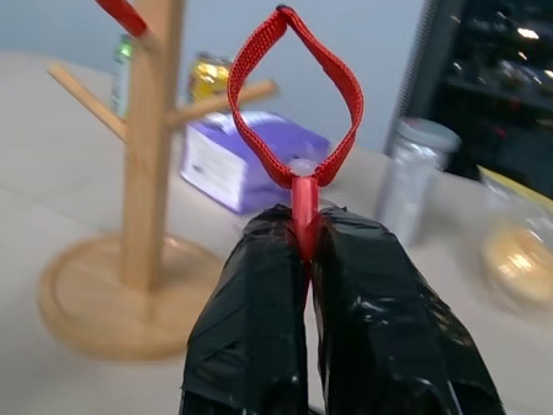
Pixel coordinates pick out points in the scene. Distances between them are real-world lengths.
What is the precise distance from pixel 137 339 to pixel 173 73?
0.15m

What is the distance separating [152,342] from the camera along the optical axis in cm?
28.0

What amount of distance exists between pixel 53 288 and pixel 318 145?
0.934 feet

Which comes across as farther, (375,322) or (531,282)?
(531,282)

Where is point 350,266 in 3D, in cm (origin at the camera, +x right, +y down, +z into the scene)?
(1.1, 0.8, 7.1)

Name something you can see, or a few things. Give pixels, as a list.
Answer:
- red keychain [307,97]

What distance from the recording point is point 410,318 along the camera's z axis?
0.210ft

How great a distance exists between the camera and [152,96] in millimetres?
243

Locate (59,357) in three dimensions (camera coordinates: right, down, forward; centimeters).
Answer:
(-12.1, 8.4, 26.7)

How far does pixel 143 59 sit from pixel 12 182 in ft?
0.88

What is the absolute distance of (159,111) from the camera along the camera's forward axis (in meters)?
0.25

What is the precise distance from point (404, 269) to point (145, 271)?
24.8 cm

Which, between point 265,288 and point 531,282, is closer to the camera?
point 265,288

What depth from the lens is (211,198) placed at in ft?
1.53

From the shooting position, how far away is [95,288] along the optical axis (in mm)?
304

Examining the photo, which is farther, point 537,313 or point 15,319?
point 537,313

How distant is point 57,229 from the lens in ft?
1.24

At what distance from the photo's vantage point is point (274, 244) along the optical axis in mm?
79
